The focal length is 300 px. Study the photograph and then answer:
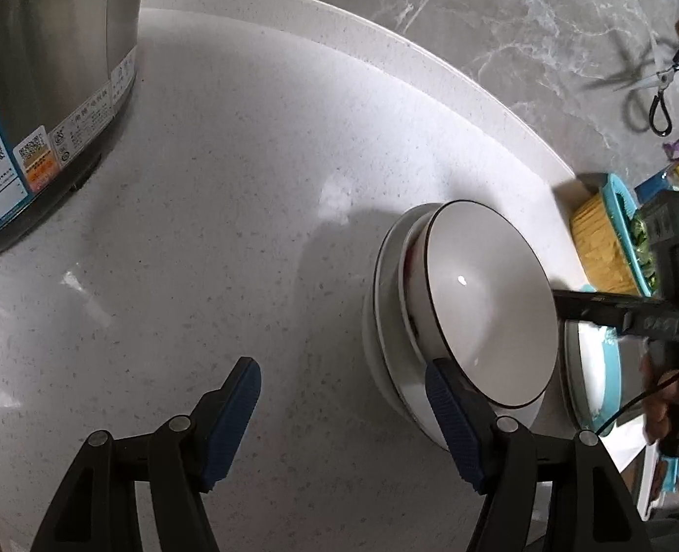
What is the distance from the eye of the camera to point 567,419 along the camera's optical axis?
0.29 m

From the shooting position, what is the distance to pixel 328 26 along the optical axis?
1.138 feet

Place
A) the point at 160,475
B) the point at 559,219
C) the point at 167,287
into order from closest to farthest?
the point at 160,475 → the point at 167,287 → the point at 559,219

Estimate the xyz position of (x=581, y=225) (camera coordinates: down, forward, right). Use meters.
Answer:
(-0.126, 0.541, 0.570)

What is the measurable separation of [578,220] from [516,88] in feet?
1.16

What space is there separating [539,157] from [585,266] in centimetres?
26.9

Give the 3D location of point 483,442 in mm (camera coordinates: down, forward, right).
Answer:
(44, 66, 39)

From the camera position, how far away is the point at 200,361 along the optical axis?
0.16 m

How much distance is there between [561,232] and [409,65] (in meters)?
0.46

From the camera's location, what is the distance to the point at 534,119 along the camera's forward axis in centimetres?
47.2

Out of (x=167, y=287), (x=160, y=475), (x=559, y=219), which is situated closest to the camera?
(x=160, y=475)

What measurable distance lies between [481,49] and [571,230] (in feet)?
1.53

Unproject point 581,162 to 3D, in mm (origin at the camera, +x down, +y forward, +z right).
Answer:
(-288, 531, 594)

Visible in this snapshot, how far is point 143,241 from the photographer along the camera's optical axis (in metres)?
0.17

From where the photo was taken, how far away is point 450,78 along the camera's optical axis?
419 millimetres

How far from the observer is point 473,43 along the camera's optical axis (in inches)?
13.88

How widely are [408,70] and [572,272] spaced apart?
49.3 centimetres

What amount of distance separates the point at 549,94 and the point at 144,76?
25.77 inches

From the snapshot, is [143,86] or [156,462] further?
[143,86]

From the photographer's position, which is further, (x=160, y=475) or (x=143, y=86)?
(x=143, y=86)

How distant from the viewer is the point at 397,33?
0.36m

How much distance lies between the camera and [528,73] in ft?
1.24
